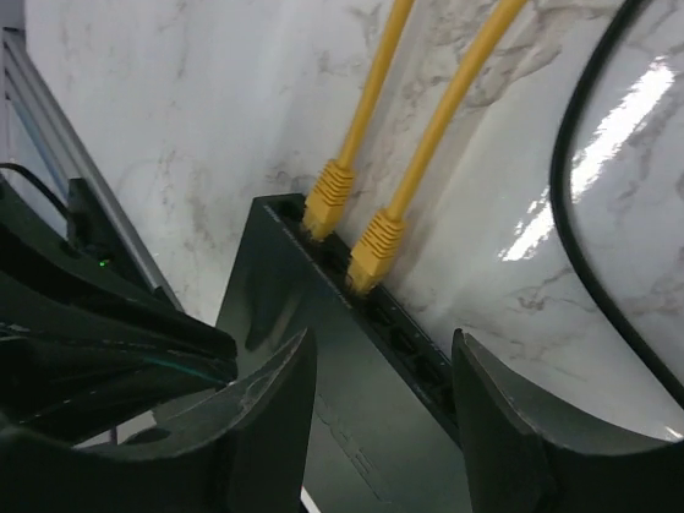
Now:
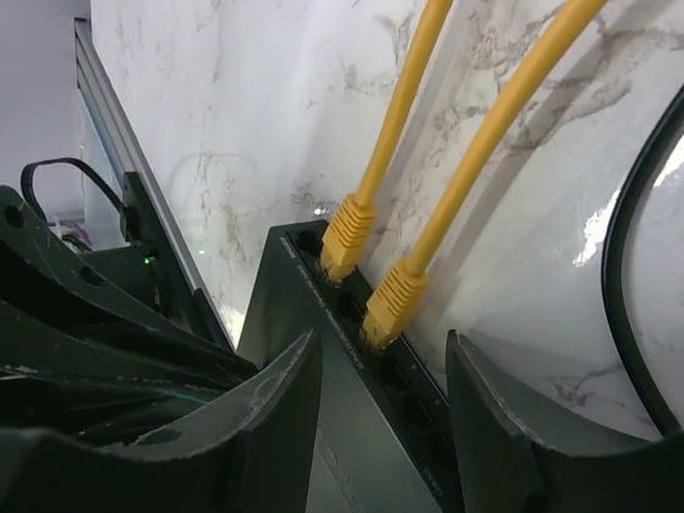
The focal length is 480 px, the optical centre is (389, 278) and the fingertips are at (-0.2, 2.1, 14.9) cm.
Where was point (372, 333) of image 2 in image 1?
[357, 279]
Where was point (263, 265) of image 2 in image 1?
[247, 234]
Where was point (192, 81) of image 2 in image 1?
[153, 80]
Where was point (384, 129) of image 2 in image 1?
[363, 97]
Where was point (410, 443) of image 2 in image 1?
[400, 366]
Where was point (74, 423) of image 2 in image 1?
[59, 391]
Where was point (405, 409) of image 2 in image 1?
[392, 340]
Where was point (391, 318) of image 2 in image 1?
[375, 261]
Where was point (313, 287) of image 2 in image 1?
[299, 245]
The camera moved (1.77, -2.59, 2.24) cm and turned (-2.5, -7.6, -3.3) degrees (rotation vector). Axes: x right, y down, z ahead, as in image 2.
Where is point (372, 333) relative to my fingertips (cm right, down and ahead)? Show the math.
Same point in image 1: (357, 279)
Lens distortion: small
Without the rotation = (357, 279) rotated by (2.5, 7.6, 3.3) degrees = (421, 258)
Disparity in y = 258 - 333 = -75 px
Pixels from centre = 258 - 278 = -20 px
Depth = (focal length × move down - pixels from centre × move ahead) / disparity = (480 × (-2.59) - (-20) × 2.24) / (-75) = (-1243.2 - (-44.8)) / (-75) = -1198.4 / (-75) = 16.0 cm
Right of the camera = (x - centre x) × depth / focal length = (372 - 389) × 16.0 / 480 = -0.6 cm
Down from the camera = (y - centre y) × depth / focal length = (333 - 278) × 16.0 / 480 = 1.8 cm
Offset = (right, down, depth) - fingertips = (-0.6, 1.8, 16.0) - (-0.2, 2.1, 14.9) = (-0.4, -0.3, 1.1) cm
Between the fingers? maybe
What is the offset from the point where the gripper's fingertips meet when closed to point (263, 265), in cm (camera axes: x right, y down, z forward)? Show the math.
Same point in image 1: (247, 234)
Lens distortion: small
Without the rotation = (247, 234) rotated by (2.5, 7.6, 3.3) degrees = (317, 208)
Disparity in y = 208 - 265 = -57 px
Pixels from centre = 208 - 278 = -70 px
Depth = (focal length × move down - pixels from centre × move ahead) / disparity = (480 × (-2.59) - (-70) × 2.24) / (-57) = (-1243.2 - (-156.8)) / (-57) = -1086.4 / (-57) = 19.1 cm
Right of the camera = (x - centre x) × depth / focal length = (263 - 389) × 19.1 / 480 = -5.0 cm
Down from the camera = (y - centre y) × depth / focal length = (265 - 278) × 19.1 / 480 = -0.5 cm
Offset = (right, down, depth) - fingertips = (-5.0, -0.5, 19.1) - (-0.2, 2.1, 14.9) = (-4.8, -2.6, 4.2) cm
Between the fingers? no
